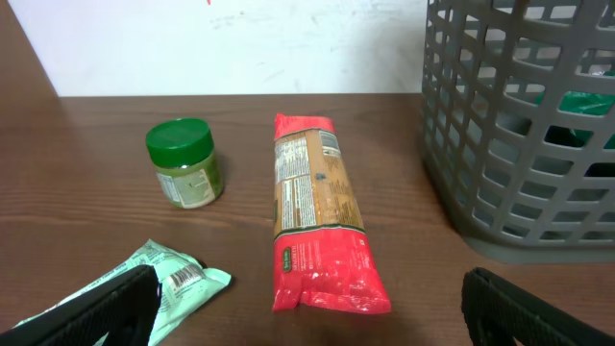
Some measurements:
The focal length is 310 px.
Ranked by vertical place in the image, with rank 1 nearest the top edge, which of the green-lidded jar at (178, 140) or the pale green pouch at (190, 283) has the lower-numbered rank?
the green-lidded jar
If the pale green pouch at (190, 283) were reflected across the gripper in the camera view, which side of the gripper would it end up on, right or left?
right
